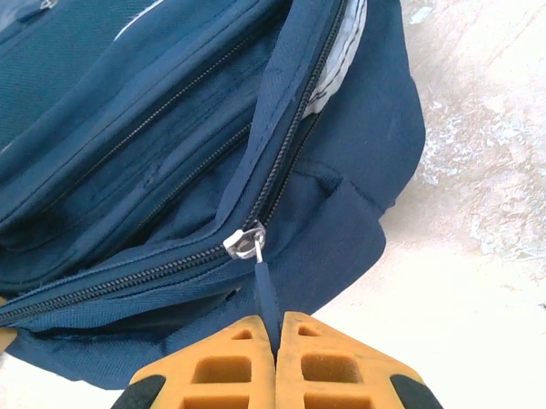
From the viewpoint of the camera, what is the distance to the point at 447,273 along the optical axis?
196 millimetres

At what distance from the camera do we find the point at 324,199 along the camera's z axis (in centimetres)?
13.5

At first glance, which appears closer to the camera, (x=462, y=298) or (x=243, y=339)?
(x=243, y=339)

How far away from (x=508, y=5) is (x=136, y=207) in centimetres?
25.3

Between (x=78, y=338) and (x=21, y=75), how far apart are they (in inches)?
5.79

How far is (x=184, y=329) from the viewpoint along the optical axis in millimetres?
123

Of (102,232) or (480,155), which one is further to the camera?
(480,155)

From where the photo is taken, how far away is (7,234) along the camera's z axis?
16.4 centimetres

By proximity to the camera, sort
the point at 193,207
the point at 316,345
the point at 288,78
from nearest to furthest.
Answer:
the point at 316,345
the point at 288,78
the point at 193,207

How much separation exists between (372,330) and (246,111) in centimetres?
14.1

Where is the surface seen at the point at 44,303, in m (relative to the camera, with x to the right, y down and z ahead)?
(-0.078, 0.034, 0.122)

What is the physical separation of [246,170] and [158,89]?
6.2cm

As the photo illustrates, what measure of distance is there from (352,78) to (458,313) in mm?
136

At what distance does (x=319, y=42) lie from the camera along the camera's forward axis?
0.117m

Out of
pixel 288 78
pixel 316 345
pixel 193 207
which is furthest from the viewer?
pixel 193 207

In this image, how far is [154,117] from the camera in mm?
148

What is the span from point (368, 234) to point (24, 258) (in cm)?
15.4

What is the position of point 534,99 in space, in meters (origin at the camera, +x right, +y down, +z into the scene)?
(0.151, -0.061, 0.204)

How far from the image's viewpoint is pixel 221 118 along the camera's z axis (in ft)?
0.460

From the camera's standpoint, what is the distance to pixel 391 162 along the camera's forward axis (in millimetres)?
153

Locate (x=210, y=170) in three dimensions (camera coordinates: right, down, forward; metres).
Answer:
(-0.026, -0.014, 0.146)

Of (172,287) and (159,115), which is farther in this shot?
(159,115)

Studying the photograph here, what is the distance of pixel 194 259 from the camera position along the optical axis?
0.109 metres
